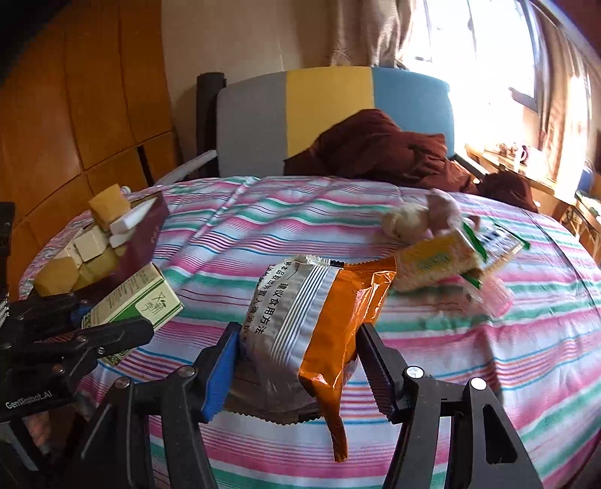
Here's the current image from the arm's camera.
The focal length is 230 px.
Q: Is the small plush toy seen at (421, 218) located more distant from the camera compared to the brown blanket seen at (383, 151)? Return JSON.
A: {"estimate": false}
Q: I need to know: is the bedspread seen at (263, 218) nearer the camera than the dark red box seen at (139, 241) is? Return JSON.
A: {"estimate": false}
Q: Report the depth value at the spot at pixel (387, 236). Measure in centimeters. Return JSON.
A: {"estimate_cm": 28.7}
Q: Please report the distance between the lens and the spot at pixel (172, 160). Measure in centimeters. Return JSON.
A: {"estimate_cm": 125.8}
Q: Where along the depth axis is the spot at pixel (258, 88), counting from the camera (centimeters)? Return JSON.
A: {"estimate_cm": 83.5}
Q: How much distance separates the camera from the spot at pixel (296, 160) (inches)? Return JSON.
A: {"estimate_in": 22.2}
